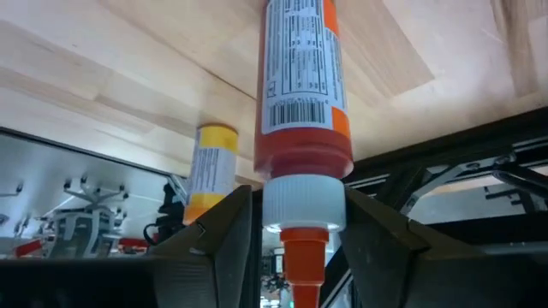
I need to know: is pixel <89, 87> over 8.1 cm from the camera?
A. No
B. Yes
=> B
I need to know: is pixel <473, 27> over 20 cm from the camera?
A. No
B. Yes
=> A
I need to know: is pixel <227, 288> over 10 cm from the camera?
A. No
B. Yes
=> A
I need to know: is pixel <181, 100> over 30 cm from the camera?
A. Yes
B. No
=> B
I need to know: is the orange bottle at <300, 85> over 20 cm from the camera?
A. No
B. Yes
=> A
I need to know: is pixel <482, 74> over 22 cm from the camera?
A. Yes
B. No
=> B
